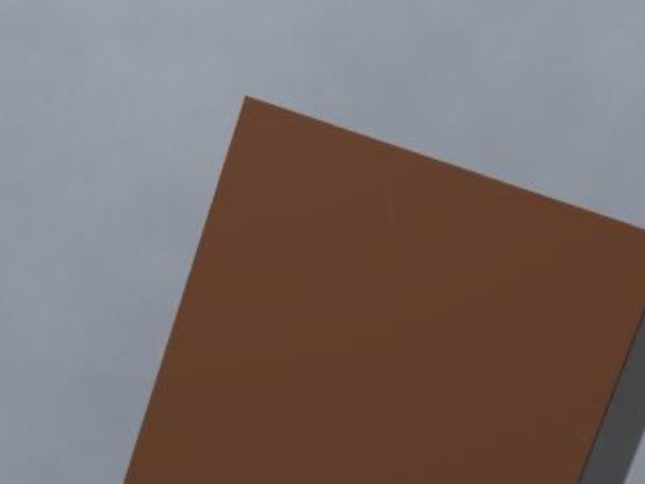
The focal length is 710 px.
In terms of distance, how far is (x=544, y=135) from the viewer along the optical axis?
179 millimetres

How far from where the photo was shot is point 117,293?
0.623ft

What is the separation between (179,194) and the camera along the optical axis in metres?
0.186

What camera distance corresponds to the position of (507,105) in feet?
0.587

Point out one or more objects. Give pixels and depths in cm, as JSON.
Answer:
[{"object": "box", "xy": [374, 398], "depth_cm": 15.7}]

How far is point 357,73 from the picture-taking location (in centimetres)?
18.1

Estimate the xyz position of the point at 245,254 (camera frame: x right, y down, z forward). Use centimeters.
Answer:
(-1.7, 0.3, 15.5)

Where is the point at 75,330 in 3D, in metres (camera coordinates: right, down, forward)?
(-0.066, 0.024, 0.192)

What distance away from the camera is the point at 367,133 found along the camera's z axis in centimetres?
18.2

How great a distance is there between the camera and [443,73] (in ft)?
0.588

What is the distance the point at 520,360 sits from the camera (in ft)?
0.505
